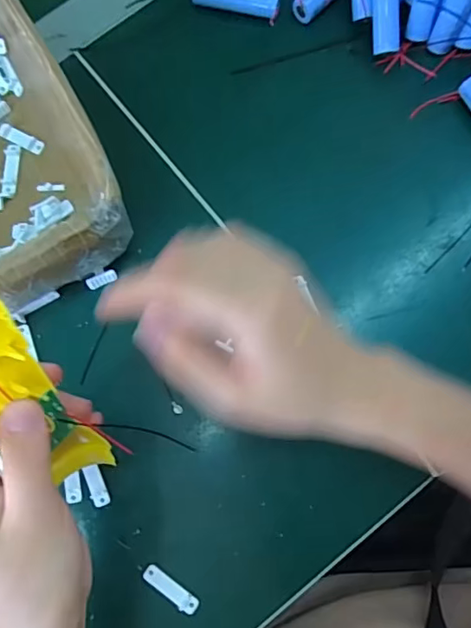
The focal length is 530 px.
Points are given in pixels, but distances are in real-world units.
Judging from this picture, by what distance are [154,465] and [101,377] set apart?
0.224ft

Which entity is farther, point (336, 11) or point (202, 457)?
point (336, 11)

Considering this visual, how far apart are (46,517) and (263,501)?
15.1 cm

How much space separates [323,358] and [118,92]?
27.6 centimetres

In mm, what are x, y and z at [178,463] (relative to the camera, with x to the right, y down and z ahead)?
(-37, 97, 338)

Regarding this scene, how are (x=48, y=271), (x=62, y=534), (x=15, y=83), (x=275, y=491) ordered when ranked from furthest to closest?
1. (x=15, y=83)
2. (x=275, y=491)
3. (x=48, y=271)
4. (x=62, y=534)

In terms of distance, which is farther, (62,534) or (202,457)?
(202,457)

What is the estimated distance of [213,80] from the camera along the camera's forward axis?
0.401 meters

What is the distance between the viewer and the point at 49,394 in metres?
0.244

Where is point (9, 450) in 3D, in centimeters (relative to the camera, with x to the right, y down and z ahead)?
(-9.4, 5.7, 21.8)

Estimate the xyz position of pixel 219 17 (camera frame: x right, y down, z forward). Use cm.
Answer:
(-1.2, -22.6, 40.8)

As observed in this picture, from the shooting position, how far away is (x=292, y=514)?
13.02 inches

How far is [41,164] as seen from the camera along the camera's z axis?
0.371 m

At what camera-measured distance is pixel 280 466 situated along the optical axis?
1.103 feet

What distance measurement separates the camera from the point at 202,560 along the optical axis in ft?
1.070

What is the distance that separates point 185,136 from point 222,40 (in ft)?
0.269

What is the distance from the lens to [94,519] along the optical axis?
33.1cm

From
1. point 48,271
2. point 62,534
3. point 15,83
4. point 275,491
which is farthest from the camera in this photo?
point 15,83

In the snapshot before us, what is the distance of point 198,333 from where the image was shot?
224 millimetres

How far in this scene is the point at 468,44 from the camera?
15.31 inches

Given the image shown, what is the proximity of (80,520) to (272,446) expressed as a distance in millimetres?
130

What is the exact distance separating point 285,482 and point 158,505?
0.082m

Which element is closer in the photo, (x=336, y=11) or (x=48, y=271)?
(x=48, y=271)
